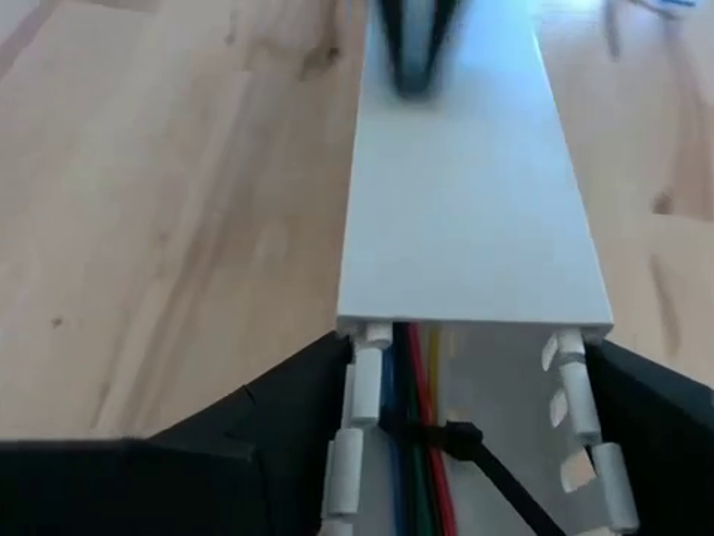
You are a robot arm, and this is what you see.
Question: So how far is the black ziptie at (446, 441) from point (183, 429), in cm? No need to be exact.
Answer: About 9 cm.

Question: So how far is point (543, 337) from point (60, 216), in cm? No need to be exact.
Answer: About 16 cm.

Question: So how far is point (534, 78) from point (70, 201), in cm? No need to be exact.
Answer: About 16 cm.

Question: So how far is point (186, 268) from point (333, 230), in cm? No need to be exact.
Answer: About 5 cm.

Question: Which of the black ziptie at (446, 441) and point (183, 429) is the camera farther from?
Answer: The black ziptie at (446, 441), I'd say.

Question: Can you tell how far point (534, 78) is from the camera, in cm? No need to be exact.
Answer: 13 cm, roughly.

